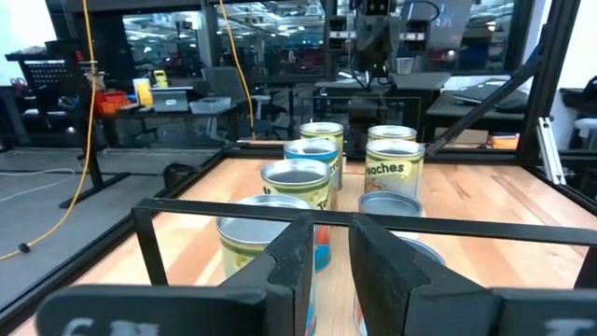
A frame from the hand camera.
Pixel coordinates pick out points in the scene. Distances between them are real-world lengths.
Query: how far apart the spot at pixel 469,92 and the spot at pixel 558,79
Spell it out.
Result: Fifty-three centimetres
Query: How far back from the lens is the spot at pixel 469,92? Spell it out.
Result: One hundred twelve centimetres
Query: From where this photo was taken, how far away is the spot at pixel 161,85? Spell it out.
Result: Two hundred twenty-nine centimetres
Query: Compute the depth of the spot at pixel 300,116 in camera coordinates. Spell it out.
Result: Four hundred eleven centimetres
